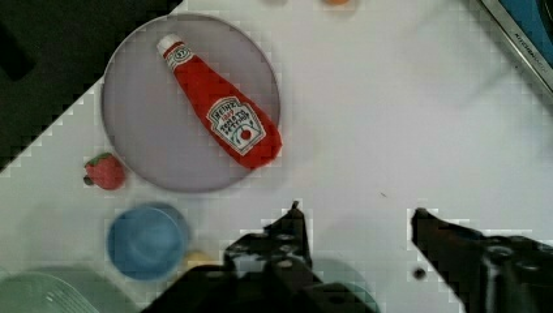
How wide is the ketchup at (224, 114), so I know how far to open the claw in cm? Answer in a sentence. -> The width across the ketchup at (224, 114) works out to 6.0 centimetres.
what depth is the plate at (150, 118) at
(Unit: cm) Answer in a sentence. -> The depth of the plate at (150, 118) is 55.3 centimetres.
Compute the real length of the ketchup at (224, 114). (Unit: cm) Answer in a sentence. -> The actual length of the ketchup at (224, 114) is close to 22.0 centimetres.
the depth at the ketchup at (224, 114) in cm? Answer in a sentence. -> The camera is separated from the ketchup at (224, 114) by 49.5 centimetres.
